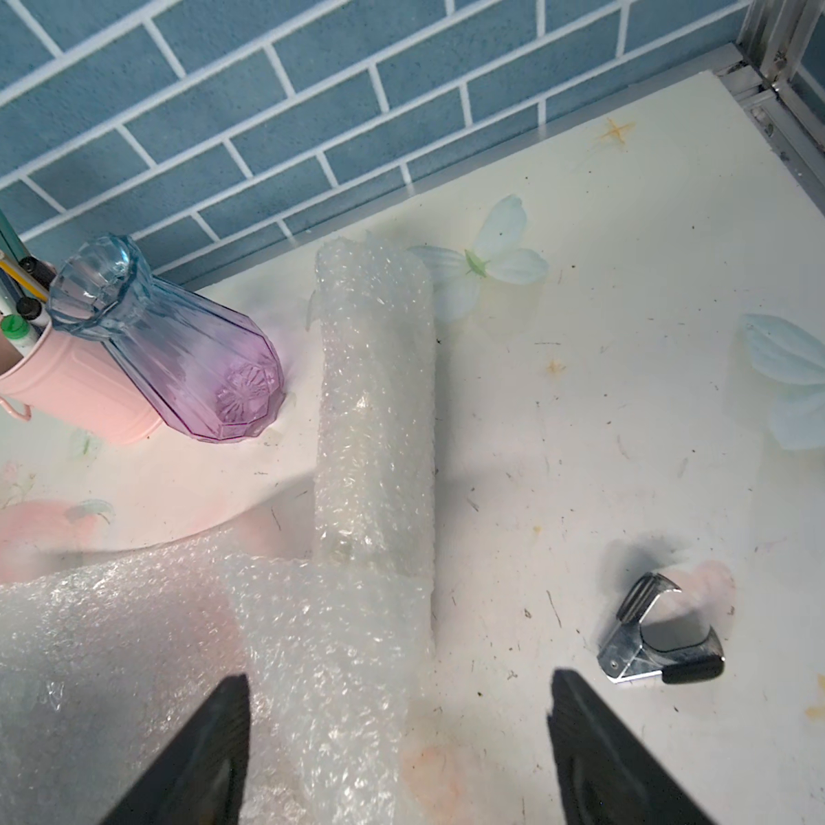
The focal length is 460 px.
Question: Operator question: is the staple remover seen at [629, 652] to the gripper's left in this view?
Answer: No

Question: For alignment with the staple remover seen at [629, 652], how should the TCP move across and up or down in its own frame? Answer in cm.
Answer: Right: 12.4cm, down: 11.5cm

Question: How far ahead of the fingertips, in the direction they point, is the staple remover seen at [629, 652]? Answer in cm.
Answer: About 10.4cm

